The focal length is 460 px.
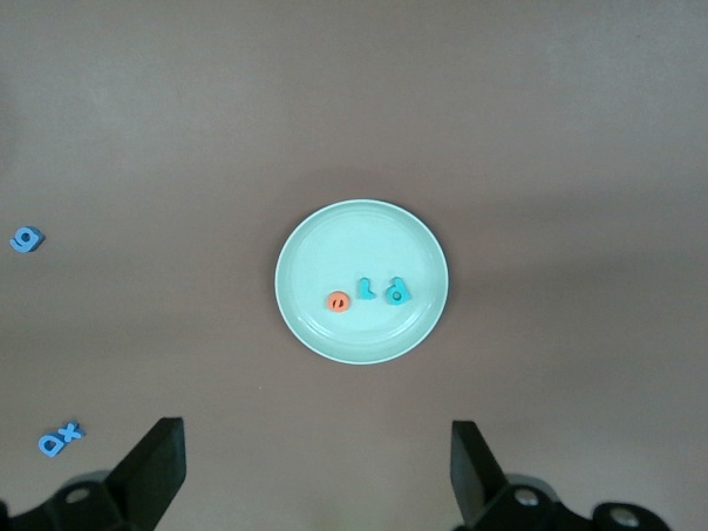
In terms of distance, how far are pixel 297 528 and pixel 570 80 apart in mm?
676

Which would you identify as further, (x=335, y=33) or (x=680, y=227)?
(x=680, y=227)

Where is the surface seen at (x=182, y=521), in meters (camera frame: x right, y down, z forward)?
(-0.247, 0.367, 0.645)

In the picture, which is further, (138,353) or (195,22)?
(138,353)

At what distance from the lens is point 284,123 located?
1.626 ft

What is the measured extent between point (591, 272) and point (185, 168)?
489 mm

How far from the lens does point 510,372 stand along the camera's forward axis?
577 millimetres

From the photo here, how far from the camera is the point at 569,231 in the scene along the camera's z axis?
527mm

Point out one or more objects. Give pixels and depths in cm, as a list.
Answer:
- green plate (349, 242): 52.7 cm

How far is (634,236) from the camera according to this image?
52.9 centimetres

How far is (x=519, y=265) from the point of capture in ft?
1.768

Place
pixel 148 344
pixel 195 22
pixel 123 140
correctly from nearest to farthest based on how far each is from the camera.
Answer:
pixel 195 22 → pixel 123 140 → pixel 148 344

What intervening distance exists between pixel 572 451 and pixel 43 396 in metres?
0.709

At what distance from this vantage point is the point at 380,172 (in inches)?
20.08

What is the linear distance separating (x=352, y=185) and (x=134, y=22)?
28.4 centimetres

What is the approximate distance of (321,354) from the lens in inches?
21.54

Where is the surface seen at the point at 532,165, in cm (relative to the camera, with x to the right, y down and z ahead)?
(20.0, -11.2, 50.7)

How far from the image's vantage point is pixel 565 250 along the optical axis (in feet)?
1.750
